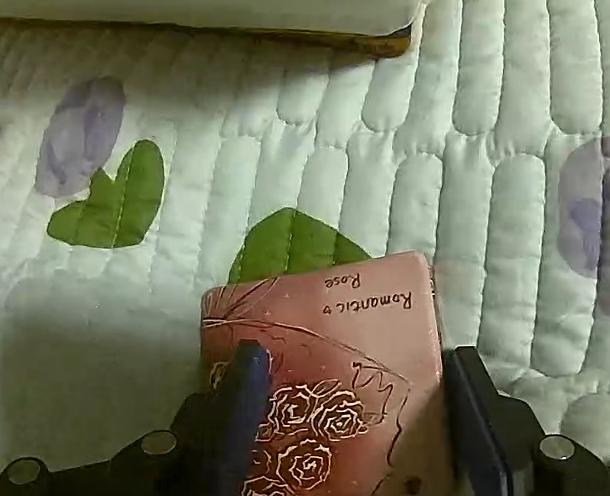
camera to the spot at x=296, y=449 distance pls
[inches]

4.3

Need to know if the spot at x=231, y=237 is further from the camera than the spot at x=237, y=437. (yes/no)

yes

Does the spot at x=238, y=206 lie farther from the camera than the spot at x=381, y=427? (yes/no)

yes

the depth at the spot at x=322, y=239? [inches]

5.1

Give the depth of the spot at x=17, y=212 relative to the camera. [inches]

5.7

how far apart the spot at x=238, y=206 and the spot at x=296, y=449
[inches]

2.8

